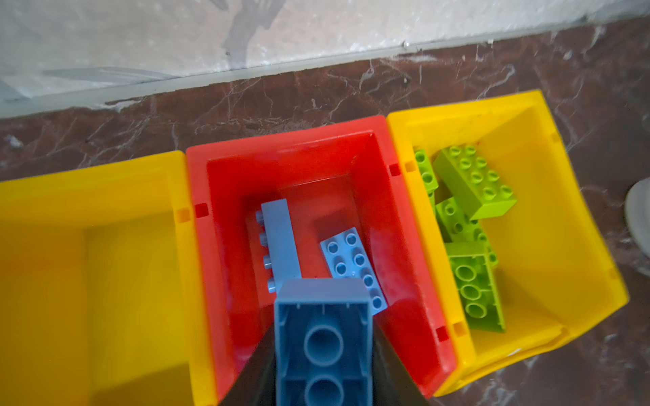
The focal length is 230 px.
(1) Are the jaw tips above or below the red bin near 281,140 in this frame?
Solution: Below.
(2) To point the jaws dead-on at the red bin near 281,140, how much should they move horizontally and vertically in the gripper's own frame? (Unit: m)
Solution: Left: 0.024 meters and up: 0.058 meters.
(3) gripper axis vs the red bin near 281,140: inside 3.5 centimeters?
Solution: No.
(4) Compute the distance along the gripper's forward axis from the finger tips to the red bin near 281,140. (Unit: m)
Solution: 0.072 meters.
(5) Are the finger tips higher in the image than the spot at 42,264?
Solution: No.
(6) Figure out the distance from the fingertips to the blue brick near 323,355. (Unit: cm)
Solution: 2.2 centimeters.
